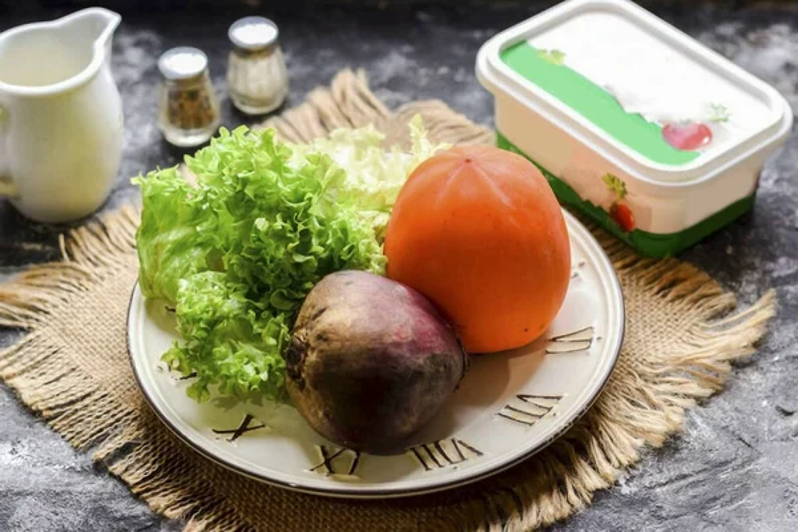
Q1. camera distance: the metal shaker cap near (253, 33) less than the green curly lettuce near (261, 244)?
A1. No

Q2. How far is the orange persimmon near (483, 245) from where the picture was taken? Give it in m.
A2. About 0.770 metres

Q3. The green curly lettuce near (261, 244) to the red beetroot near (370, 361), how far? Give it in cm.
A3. About 8.8 centimetres

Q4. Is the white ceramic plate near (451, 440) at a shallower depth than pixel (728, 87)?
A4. Yes

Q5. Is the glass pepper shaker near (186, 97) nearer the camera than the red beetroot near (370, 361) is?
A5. No

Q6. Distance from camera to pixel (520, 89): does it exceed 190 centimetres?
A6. No

